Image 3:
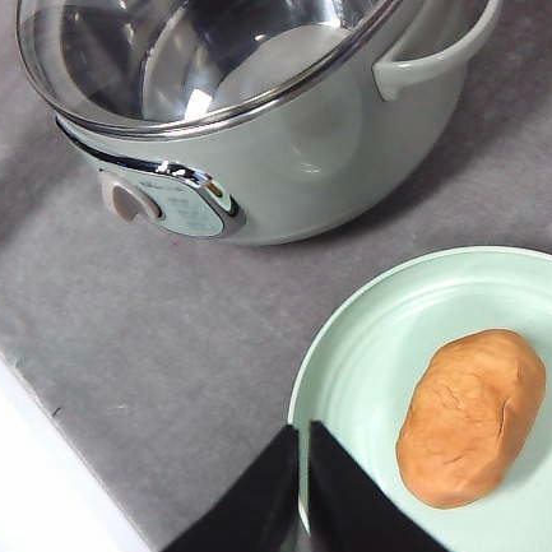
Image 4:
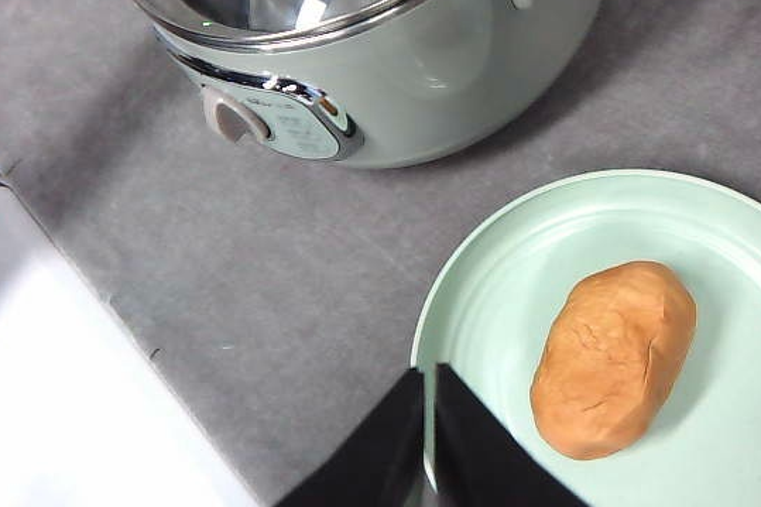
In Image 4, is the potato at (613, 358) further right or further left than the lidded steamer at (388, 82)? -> Right
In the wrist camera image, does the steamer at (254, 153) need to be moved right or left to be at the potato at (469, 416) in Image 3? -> Right
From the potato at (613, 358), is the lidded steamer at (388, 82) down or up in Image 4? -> Up
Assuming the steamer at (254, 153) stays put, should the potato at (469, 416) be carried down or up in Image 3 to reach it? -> Up
